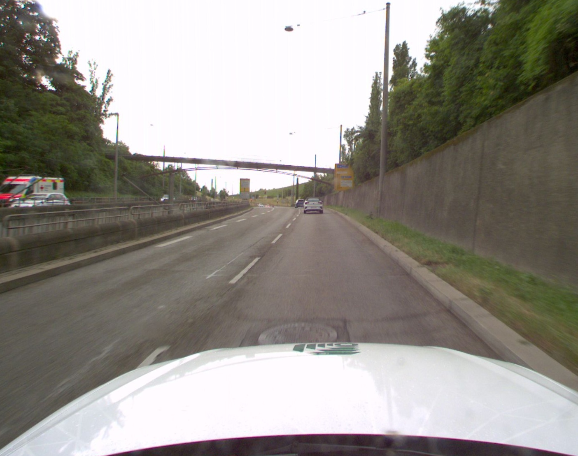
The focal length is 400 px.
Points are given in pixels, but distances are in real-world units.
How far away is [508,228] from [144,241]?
1012 cm

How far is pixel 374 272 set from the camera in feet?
25.4

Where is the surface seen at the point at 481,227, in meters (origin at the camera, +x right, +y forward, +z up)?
(3.93, 7.83, 0.01)

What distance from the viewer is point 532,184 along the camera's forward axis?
596 cm

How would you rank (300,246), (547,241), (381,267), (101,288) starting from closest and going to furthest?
(547,241) < (101,288) < (381,267) < (300,246)

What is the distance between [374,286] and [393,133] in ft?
65.2

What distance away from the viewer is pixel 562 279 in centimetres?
504

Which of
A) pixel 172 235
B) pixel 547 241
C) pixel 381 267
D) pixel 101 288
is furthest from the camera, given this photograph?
pixel 172 235

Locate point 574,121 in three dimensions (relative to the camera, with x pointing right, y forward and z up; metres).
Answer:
(3.88, 5.00, 1.42)

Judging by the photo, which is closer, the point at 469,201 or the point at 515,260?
the point at 515,260

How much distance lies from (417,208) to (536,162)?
7341 millimetres

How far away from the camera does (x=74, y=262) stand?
9.00 m

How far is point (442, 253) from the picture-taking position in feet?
27.7

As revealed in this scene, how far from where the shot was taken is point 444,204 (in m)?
10.4

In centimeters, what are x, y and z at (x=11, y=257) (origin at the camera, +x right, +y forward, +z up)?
(-507, 791, -51)

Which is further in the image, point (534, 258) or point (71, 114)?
point (71, 114)

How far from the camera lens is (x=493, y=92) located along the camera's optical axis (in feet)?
32.5

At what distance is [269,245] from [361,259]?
12.2 feet

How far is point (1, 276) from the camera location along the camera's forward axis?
7420 millimetres

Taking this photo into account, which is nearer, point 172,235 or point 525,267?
point 525,267

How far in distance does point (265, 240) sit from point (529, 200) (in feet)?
30.1

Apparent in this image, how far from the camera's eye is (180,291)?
6.73 m

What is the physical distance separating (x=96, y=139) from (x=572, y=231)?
229 ft
